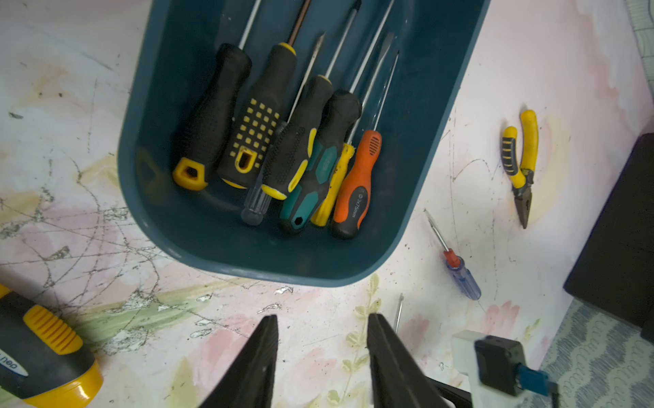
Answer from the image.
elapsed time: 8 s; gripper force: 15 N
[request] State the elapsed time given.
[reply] 8 s
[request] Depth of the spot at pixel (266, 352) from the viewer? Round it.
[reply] 0.08 m
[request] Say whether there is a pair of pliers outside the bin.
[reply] Yes, a pair of pliers is lying outside the bin.
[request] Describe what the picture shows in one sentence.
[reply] A dark teal bin full of screwdrivers sits on a floral-patterned surface, with yellow-handled pliers and other tools lying nearby and dark gripper fingers at the bottom edge.
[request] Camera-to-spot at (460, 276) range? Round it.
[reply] 0.29 m
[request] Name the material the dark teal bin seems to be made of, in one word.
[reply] Plastic
